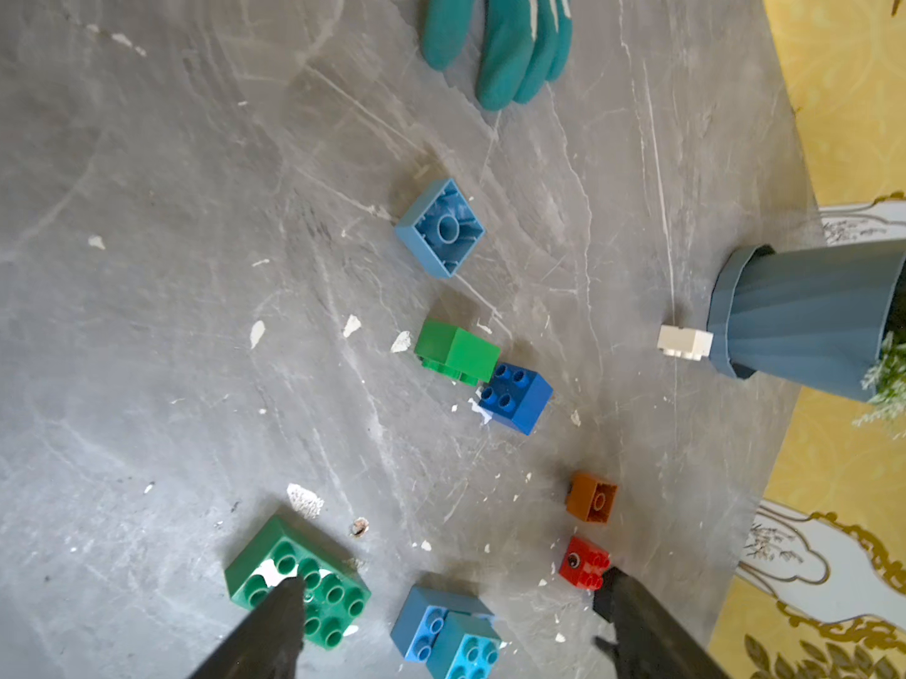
Sliding the green brick seen at (455, 353) over to the blue square brick seen at (463, 656) would move it in the image in this vertical direction: down.
In this shot, the vertical image direction of the light blue lego brick seen at (438, 228) with respect to the blue square brick seen at (463, 656) is up.
